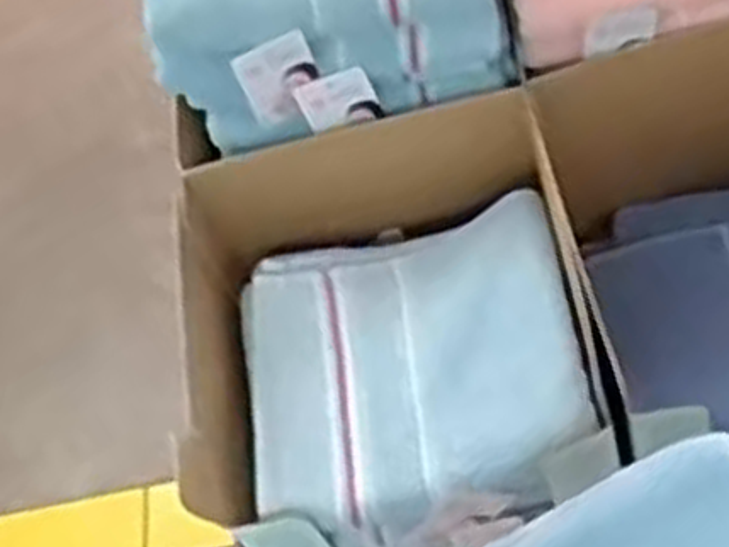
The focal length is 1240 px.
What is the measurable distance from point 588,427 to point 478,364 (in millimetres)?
74

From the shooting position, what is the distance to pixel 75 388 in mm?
1962

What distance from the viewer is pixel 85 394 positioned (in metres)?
1.96

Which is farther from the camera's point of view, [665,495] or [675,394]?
[675,394]

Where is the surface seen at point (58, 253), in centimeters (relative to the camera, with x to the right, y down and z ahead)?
(-45.5, -3.4, 199.2)

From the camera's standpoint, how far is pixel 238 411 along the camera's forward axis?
0.69 metres

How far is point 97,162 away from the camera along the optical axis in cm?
200.0

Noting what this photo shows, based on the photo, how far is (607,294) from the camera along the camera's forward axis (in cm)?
75.6

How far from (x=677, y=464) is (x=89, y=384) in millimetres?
1636

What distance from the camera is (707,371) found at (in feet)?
2.40

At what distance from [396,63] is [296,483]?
0.773 feet

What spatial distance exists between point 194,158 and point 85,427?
125.9 centimetres

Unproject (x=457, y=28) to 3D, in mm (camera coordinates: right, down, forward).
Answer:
(52, -137, 687)

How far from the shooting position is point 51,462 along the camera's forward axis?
6.364ft

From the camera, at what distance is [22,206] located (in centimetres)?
202.5

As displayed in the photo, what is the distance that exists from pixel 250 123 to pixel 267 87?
0.04m

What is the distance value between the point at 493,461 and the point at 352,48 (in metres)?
0.24

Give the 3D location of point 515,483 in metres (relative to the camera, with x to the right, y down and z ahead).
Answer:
(0.079, 0.108, 0.647)

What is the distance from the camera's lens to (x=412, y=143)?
745mm

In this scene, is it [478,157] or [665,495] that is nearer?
[665,495]
